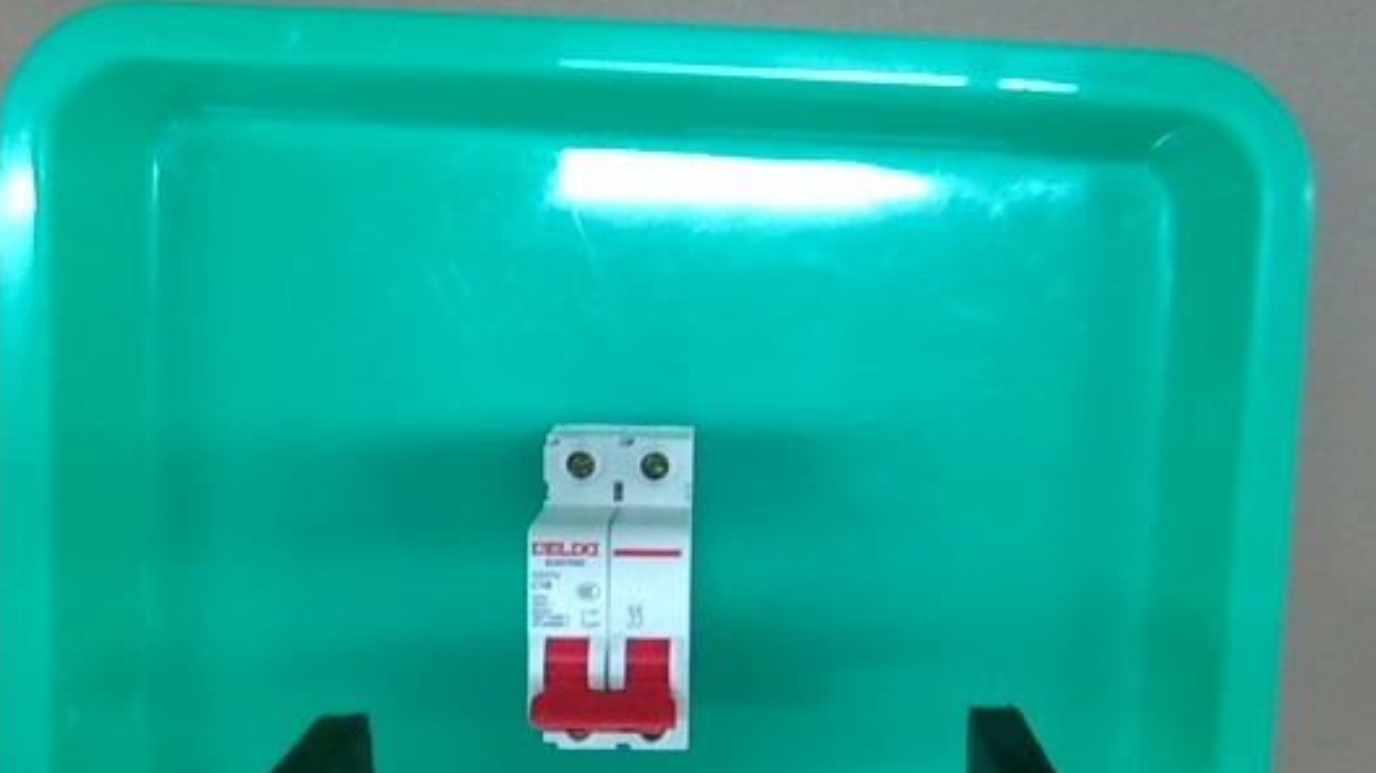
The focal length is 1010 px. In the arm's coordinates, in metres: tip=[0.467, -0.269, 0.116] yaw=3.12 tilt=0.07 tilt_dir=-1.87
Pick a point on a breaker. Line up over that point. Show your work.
Breaker: pixel (612, 528)
Spot straight below the gripper: (681, 615)
Gap right in the picture ≈ -0.015 m
Gap up in the picture ≈ 0.019 m
Picture right, in the arm's axes = (cos(yaw), sin(yaw)) = (cos(3.12), sin(3.12)) = (-1.000, 0.022)
Picture up, in the arm's axes = (-sin(yaw), cos(yaw)) = (-0.022, -1.000)
Move = gap right × picture right + gap up × picture up = -0.015 × (-1.000, 0.022) + 0.019 × (-0.022, -1.000) = (0.015, -0.019) m
Goal = tip + move = (0.467, -0.269) + (0.015, -0.019) = (0.482, -0.288) m
Distance to move = √(0.015² + (-0.019)²) = 0.024 m
Lined up already (within 0.02 m)? 0.024 ≥ 0.02, so no
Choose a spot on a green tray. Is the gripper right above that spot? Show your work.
Green tray: pixel (959, 299)
Spot straight below the gripper: (681, 615)
Gap right in the picture ≈ 0.077 m
Gap up in the picture ≈ 0.071 m
Picture right, in the arm's axes = (cos(yaw), sin(yaw)) = (cos(3.12), sin(3.12)) = (-1.000, 0.022)
Picture up, in the arm's axes = (-sin(yaw), cos(yaw)) = (-0.022, -1.000)
Move = gap right × picture right + gap up × picture up = 0.077 × (-1.000, 0.022) + 0.071 × (-0.022, -1.000) = (-0.079, -0.069) m
Goal = tip + move = (0.467, -0.269) + (-0.079, -0.069) = (0.388, -0.338) m
Distance to move = √((-0.079)² + (-0.069)²) = 0.105 m
Lined up (within 0.02 m)? 0.105 ≥ 0.02, so no
